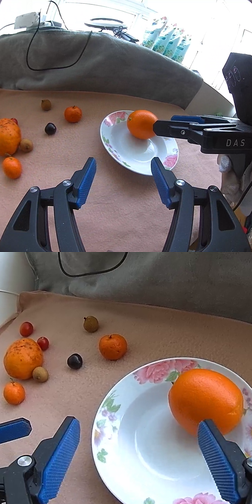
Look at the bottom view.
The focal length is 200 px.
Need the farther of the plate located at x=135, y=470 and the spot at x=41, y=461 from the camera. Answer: the plate located at x=135, y=470
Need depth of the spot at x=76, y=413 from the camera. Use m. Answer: 0.262m
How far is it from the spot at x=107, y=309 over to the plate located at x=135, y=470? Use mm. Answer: 299mm
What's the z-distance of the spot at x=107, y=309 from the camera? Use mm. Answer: 381mm
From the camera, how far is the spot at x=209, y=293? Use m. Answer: 0.252m
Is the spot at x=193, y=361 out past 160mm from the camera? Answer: yes
